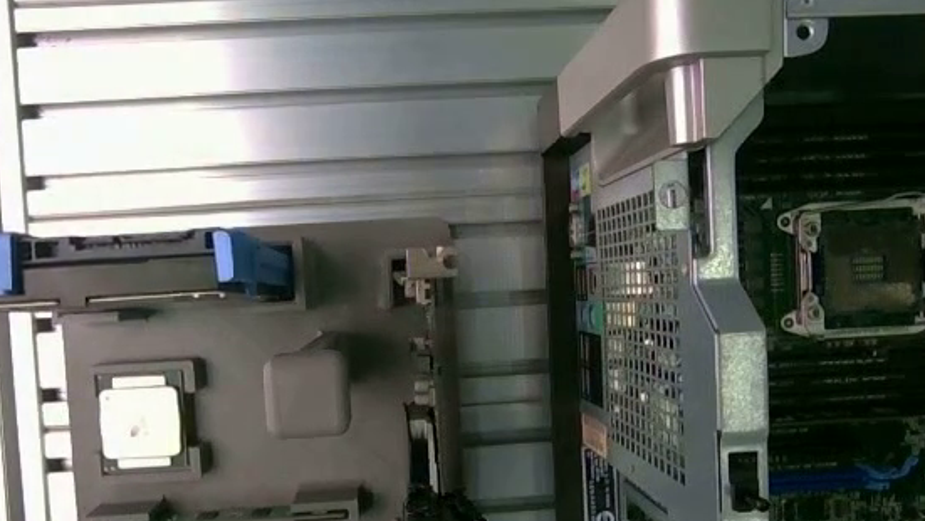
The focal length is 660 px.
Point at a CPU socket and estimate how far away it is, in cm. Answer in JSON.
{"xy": [868, 254], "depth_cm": 36.4}
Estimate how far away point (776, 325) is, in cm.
36.5
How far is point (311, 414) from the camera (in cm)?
23.2
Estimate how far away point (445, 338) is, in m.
0.37
